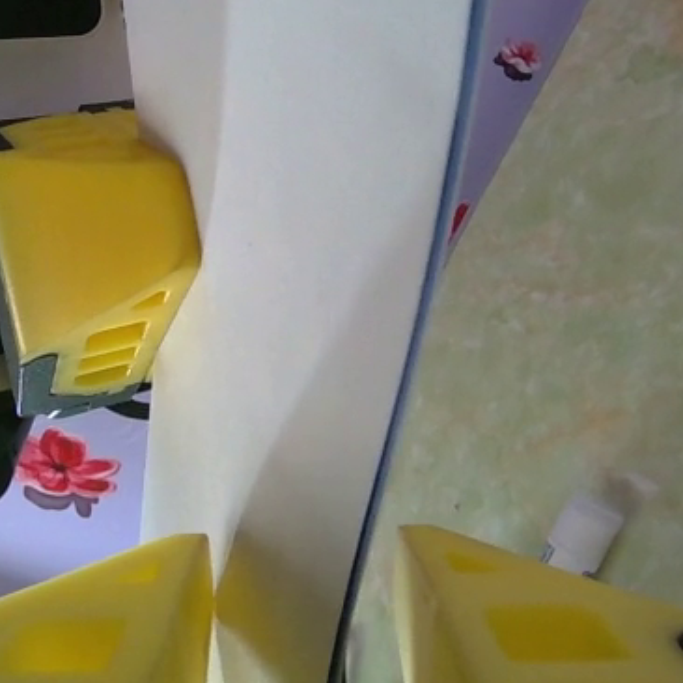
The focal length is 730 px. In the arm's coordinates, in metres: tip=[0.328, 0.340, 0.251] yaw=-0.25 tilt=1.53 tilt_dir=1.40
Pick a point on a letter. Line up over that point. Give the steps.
Letter: at (303, 202)
Spot straight below the gripper: (302, 562)
Error right in the picture ≈ 0.042 m
Error up in the picture ≈ 0.002 m
Picture right, in the arm's axes = (cos(yaw), sin(yaw)) = (cos(-0.25), sin(-0.25)) = (0.969, -0.247)
Picture up, in the arm's axes = (-sin(yaw), cos(yaw)) = (0.247, 0.969)
Move = error right × picture right + error up × picture up = 0.042 × (0.969, -0.247) + 0.002 × (0.247, 0.969) = (0.041, -0.008) m
Target = tip + move = (0.328, 0.340) + (0.041, -0.008) = (0.369, 0.332) m
Length of the move = √(0.041² + (-0.008)²) = 0.042 m
Lined up already (within 0.02 m)? 0.042 ≥ 0.02, so no
